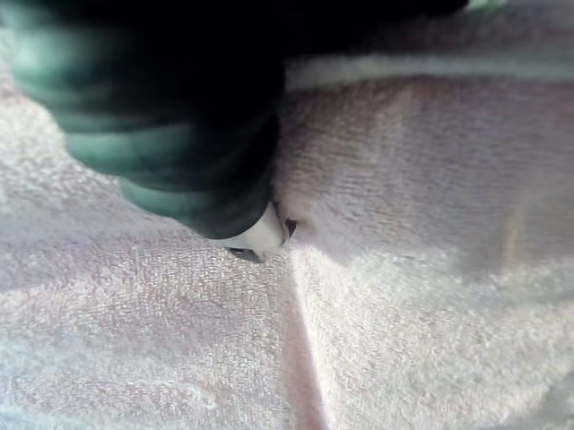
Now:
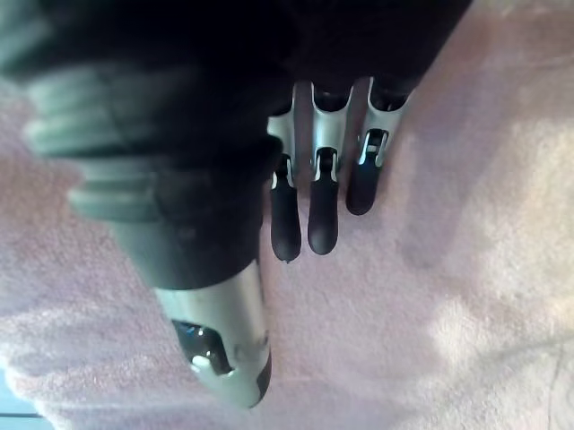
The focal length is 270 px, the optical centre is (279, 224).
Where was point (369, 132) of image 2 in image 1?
moved
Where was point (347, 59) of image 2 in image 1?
on the gripper
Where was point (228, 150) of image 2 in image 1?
on the gripper
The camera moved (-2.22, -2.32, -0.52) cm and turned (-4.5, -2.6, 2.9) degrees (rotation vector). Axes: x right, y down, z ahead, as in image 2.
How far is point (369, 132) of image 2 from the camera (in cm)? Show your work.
In image 1: it moved, so can't triangulate
Estimated depth ≈ 12.7 cm
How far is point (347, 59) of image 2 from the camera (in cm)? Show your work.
In image 1: it moves with the camera, so can't triangulate
Estimated depth ≈ 6.6 cm
